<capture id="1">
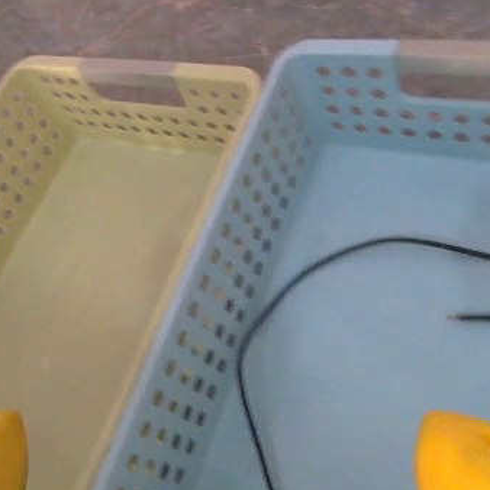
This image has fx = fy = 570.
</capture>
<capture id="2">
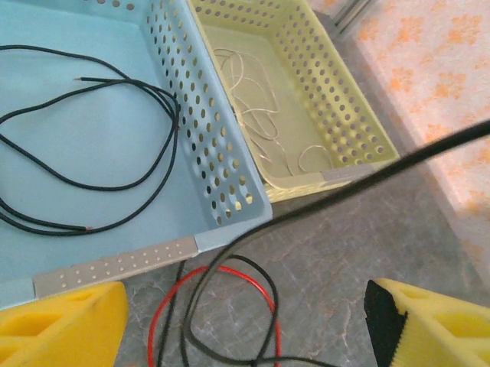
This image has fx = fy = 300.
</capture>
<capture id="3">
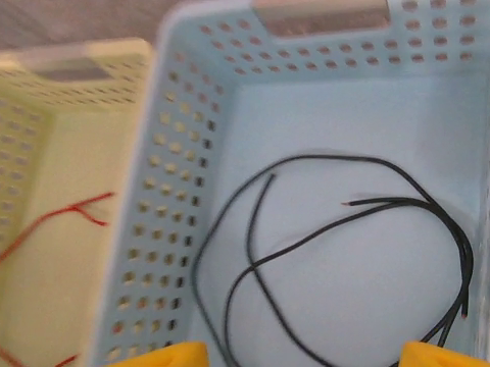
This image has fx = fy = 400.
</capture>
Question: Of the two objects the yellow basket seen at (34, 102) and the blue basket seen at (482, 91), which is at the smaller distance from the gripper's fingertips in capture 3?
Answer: blue basket

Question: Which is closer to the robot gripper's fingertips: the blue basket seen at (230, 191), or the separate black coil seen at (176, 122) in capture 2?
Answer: blue basket

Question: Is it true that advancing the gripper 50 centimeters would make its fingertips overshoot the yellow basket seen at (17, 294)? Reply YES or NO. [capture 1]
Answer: YES

